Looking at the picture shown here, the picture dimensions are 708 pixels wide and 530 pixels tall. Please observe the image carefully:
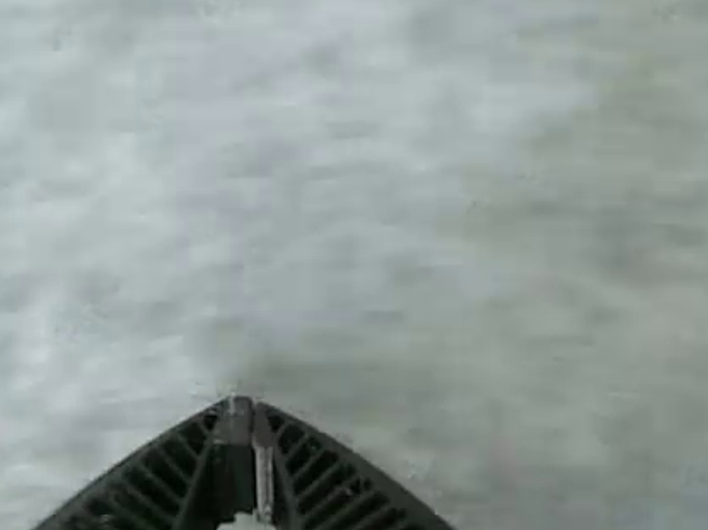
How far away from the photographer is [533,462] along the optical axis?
5.32 inches

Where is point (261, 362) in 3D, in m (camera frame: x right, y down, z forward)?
(-0.015, 0.016, 0.127)

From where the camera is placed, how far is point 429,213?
0.13 m

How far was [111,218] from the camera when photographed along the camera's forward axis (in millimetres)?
121

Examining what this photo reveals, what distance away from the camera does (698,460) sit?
0.457 ft

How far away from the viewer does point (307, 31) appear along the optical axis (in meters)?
0.12

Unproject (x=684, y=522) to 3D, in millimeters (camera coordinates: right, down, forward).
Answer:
(57, 45, 140)

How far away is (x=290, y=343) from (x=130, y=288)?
0.090 ft

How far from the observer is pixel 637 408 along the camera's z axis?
0.448ft

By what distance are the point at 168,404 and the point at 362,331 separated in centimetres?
3.4

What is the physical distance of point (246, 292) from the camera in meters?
0.12

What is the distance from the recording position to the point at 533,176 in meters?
0.13

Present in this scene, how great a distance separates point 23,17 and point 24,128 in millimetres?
17

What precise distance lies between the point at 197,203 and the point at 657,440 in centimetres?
8.8

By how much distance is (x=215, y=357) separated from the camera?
12.6 cm

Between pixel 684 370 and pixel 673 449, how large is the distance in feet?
0.04

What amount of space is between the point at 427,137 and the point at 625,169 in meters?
0.03

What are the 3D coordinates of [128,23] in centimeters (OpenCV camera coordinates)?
(-3.5, -3.7, 11.8)
